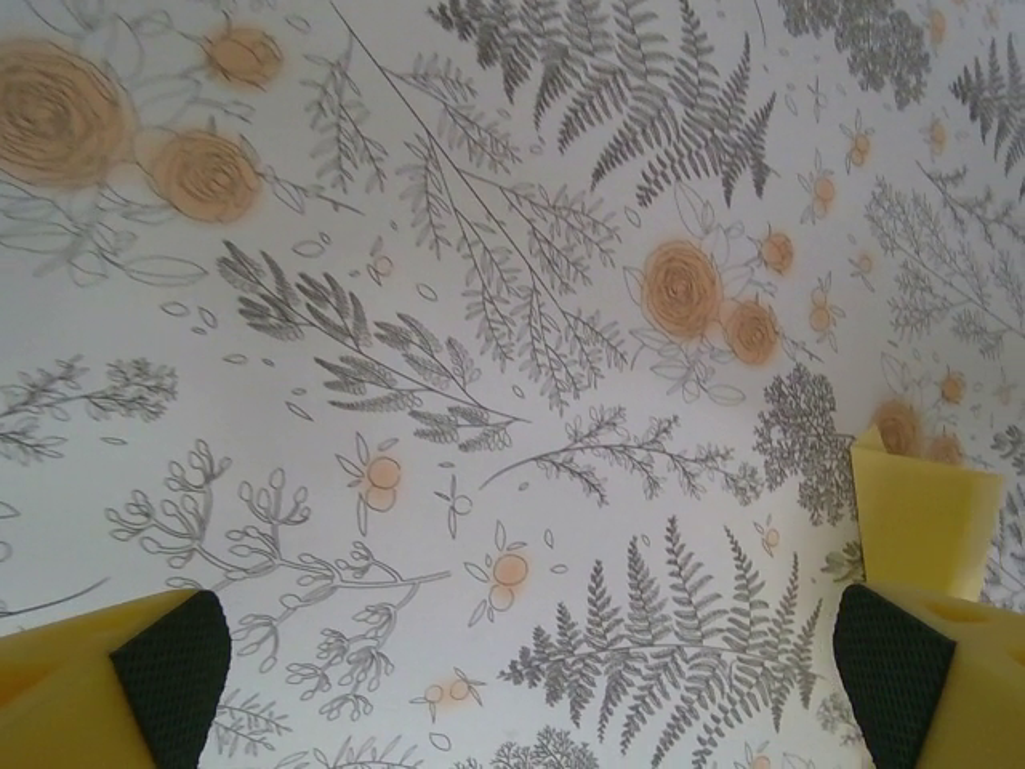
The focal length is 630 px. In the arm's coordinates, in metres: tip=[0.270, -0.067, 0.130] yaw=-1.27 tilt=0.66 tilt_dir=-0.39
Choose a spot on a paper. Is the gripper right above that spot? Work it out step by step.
Paper: pixel (924, 513)
Where the gripper would land: (364, 507)
Offset right in the image ≈ 0.253 m
Offset up in the image ≈ -0.020 m
Image right, in the arm's axes = (cos(yaw), sin(yaw)) = (cos(-1.27), sin(-1.27)) = (0.296, -0.955)
Image up, in the arm's axes = (-sin(yaw), cos(yaw)) = (0.955, 0.296)
Move = offset right × image right + offset up × image up = 0.253 × (0.296, -0.955) + (-0.020) × (0.955, 0.296) = (0.056, -0.248) m
New position = tip + move = (0.270, -0.067) + (0.056, -0.248) = (0.326, -0.315) m
Distance to move = √(0.056² + (-0.248)²) = 0.254 m
Lined up (within 0.02 m)? 0.254 ≥ 0.02, so no
